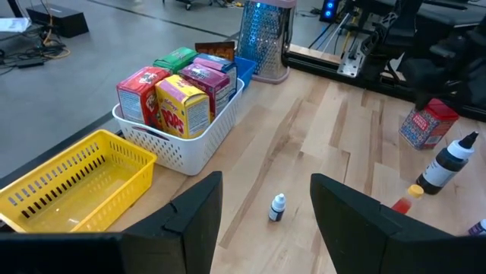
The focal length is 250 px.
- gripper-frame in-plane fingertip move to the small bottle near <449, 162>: Right 11.5in; down 3.9in
